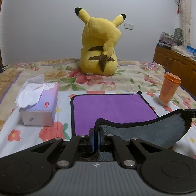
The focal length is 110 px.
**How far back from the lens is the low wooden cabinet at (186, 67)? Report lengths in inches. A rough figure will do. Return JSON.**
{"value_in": 43}

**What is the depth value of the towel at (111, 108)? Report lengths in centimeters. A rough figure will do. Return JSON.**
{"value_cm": 36}

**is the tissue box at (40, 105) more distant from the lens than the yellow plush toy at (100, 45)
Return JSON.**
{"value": false}

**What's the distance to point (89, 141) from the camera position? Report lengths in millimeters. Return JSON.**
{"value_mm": 98}

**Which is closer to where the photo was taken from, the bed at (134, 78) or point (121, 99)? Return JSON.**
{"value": "point (121, 99)"}

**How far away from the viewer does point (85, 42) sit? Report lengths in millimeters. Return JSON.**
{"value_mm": 622}

